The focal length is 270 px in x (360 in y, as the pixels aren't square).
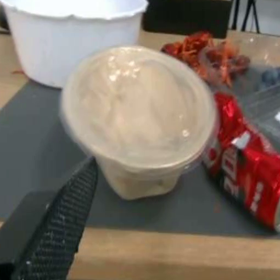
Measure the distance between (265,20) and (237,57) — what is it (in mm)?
2583

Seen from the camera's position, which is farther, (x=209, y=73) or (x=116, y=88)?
(x=209, y=73)

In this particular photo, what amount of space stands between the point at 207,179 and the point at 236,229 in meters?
0.058

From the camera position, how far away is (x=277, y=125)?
35.8 centimetres

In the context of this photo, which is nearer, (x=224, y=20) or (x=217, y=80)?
(x=217, y=80)

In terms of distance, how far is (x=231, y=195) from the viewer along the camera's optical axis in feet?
0.865

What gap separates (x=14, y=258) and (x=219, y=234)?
19.0cm

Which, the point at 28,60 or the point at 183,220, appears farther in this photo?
the point at 28,60

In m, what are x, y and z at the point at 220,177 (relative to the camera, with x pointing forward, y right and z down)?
(0.263, 0.081, 0.029)

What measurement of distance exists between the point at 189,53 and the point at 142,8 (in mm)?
131

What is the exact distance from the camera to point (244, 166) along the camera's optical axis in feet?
0.780

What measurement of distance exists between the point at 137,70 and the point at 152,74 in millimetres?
22

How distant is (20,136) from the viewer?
0.337m

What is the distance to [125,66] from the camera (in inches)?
13.63

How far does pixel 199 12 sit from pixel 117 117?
46.8 cm

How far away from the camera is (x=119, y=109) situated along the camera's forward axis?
0.999 feet

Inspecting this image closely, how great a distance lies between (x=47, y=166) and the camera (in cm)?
29.9

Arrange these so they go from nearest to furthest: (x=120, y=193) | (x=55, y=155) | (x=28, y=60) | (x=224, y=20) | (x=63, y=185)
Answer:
(x=63, y=185) < (x=120, y=193) < (x=55, y=155) < (x=28, y=60) < (x=224, y=20)

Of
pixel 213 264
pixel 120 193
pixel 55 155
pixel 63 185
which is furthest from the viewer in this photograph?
pixel 55 155

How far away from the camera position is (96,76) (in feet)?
1.045

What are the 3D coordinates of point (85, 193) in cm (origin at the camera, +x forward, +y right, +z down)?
(11.3, -2.1, 1.6)

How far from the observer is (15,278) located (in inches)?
2.94

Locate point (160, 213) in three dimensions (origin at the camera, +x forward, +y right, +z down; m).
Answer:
(0.250, 0.019, 0.051)
